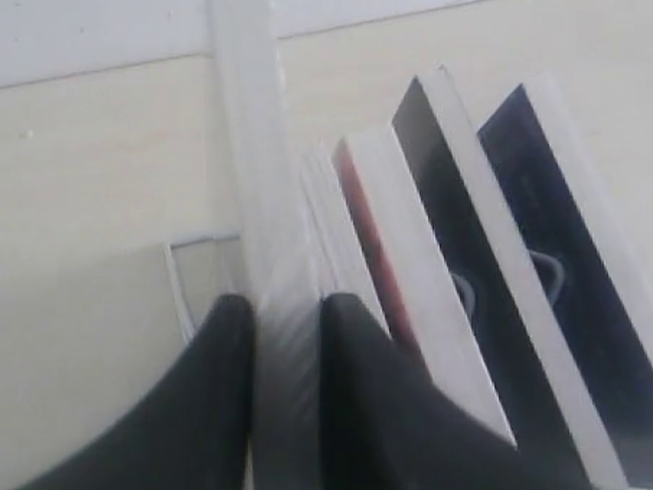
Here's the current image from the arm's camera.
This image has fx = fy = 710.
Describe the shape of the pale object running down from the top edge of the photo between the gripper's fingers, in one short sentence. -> It is a long, narrow, nearly straight strip.
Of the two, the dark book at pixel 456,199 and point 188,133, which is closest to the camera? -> the dark book at pixel 456,199
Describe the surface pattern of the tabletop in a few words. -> Faint, pale wood grain
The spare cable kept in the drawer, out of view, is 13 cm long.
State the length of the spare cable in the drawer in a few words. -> 13 cm
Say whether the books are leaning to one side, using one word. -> Yes
